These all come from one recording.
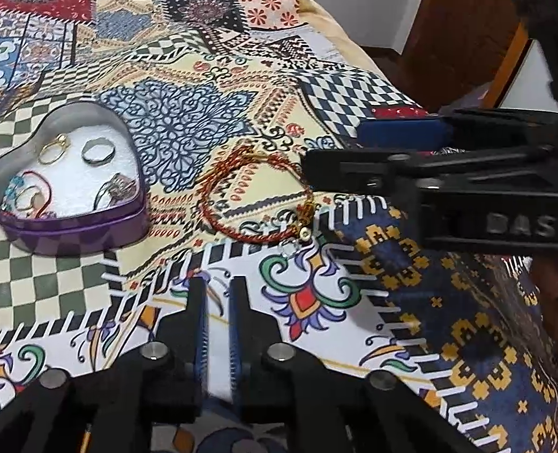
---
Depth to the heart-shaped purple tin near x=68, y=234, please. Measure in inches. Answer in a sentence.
The camera is separated from the heart-shaped purple tin near x=68, y=234 by 5.6 inches.
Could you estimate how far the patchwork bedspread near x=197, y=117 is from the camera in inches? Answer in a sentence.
In camera coordinates, the patchwork bedspread near x=197, y=117 has a depth of 9.5 inches.
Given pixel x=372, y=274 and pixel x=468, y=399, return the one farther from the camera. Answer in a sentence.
Of pixel x=372, y=274 and pixel x=468, y=399, the one sitting further away is pixel x=372, y=274.
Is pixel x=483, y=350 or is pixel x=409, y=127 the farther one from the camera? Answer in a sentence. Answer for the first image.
Out of pixel x=483, y=350 and pixel x=409, y=127, the one further from the camera is pixel x=409, y=127.
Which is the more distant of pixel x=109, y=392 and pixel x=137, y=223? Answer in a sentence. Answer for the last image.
Of pixel x=109, y=392 and pixel x=137, y=223, the more remote from the camera is pixel x=137, y=223.
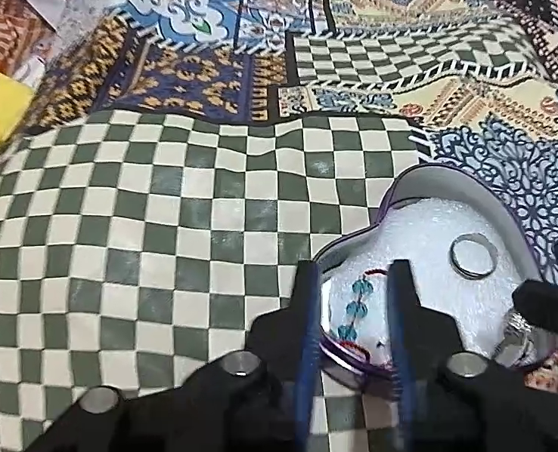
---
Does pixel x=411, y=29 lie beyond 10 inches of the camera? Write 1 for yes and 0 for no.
1
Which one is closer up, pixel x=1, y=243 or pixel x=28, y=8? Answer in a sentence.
For pixel x=1, y=243 versus pixel x=28, y=8, closer to the camera is pixel x=1, y=243.
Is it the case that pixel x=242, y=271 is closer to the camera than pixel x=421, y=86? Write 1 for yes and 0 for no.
1
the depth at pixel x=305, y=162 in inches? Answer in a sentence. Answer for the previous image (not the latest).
Pixel x=305, y=162 is at a depth of 5.6 inches.
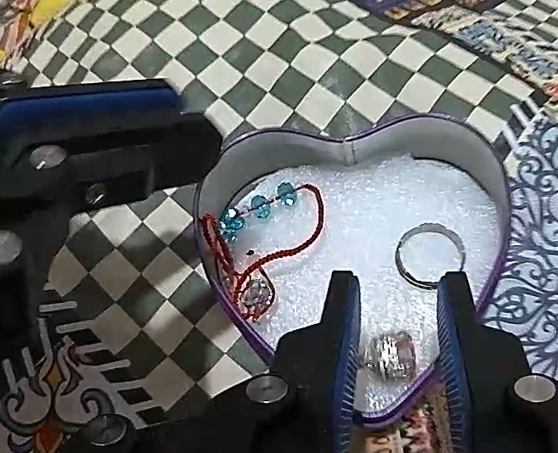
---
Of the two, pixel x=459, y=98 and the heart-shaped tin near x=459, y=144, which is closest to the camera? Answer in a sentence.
Checking pixel x=459, y=98 against the heart-shaped tin near x=459, y=144, the one with less depth is the heart-shaped tin near x=459, y=144.
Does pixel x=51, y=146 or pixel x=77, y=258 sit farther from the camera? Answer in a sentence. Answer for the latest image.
Of pixel x=51, y=146 and pixel x=77, y=258, the more distant from the viewpoint is pixel x=77, y=258.
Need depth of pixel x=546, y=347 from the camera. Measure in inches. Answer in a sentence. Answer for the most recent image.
The camera is separated from pixel x=546, y=347 by 6.2 inches.
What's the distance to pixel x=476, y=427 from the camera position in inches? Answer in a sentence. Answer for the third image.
Pixel x=476, y=427 sits 2.8 inches from the camera.
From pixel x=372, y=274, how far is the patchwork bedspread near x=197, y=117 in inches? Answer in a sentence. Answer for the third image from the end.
Between pixel x=372, y=274 and the patchwork bedspread near x=197, y=117, the distance is 6.9 inches.
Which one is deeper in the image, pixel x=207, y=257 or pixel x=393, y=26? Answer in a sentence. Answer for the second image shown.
Of pixel x=393, y=26 and pixel x=207, y=257, the camera is farther from pixel x=393, y=26.
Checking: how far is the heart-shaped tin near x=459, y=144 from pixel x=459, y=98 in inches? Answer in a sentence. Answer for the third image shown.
The straight-line distance between the heart-shaped tin near x=459, y=144 and pixel x=459, y=98 is 1.6 inches.
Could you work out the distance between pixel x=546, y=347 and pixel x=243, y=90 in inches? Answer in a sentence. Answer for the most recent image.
The real-world distance between pixel x=546, y=347 and pixel x=243, y=90 is approximately 6.1 inches.
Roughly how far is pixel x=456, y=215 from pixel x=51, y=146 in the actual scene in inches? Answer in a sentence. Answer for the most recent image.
The Euclidean distance from pixel x=456, y=215 to pixel x=51, y=146 measures 4.7 inches.
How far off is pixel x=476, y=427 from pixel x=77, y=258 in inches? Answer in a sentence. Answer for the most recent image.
Pixel x=77, y=258 and pixel x=476, y=427 are 6.4 inches apart.
